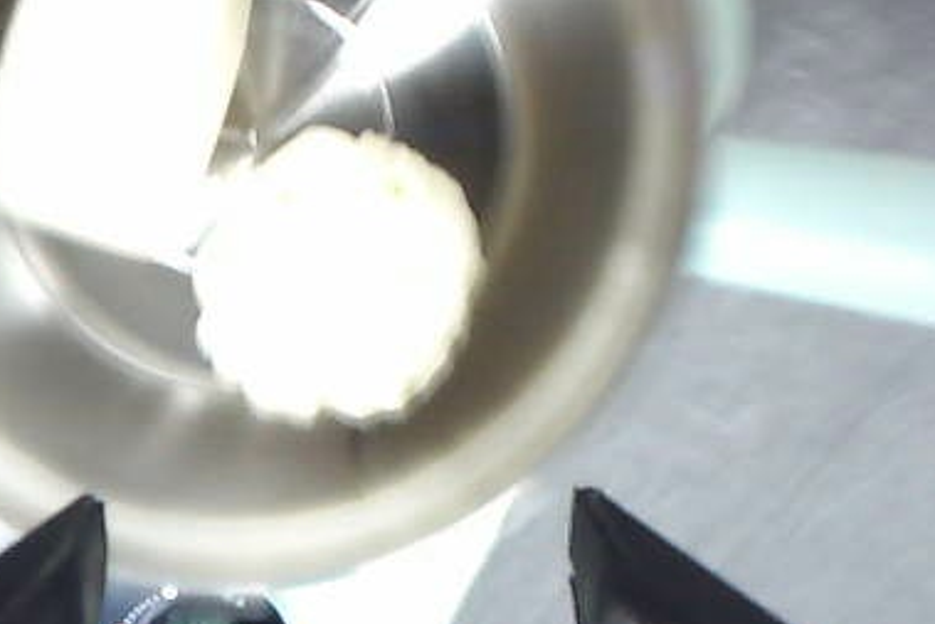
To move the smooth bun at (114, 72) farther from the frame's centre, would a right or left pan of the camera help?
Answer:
Right
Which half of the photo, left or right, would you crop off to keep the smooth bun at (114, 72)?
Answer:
Right
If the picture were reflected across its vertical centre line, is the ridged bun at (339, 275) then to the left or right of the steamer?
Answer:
Right
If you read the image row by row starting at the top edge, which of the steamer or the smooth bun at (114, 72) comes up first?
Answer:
The smooth bun
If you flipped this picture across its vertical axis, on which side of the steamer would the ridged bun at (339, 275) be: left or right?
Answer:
Right
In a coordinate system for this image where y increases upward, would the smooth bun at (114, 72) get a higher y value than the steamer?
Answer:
Yes
